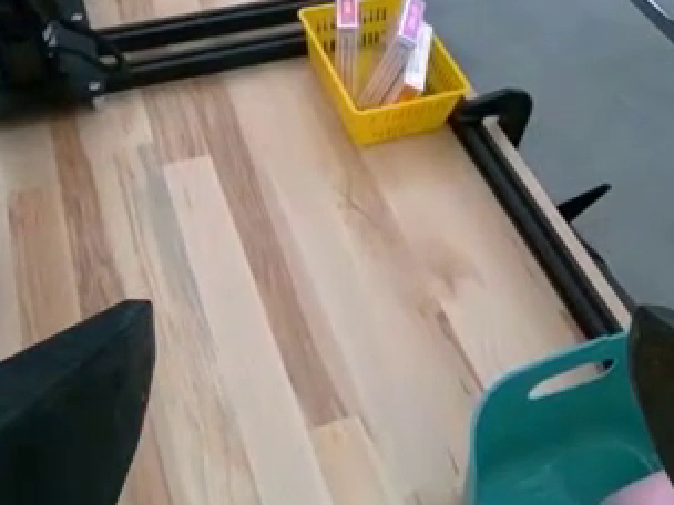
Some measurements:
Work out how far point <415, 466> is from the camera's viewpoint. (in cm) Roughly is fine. approx. 50 centimeters
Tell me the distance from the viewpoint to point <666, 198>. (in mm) approx. 1865 millimeters
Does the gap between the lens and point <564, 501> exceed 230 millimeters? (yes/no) yes
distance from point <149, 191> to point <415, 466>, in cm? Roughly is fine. approx. 31 centimeters
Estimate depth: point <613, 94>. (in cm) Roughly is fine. approx. 209 centimeters
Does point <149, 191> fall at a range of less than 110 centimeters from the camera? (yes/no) yes
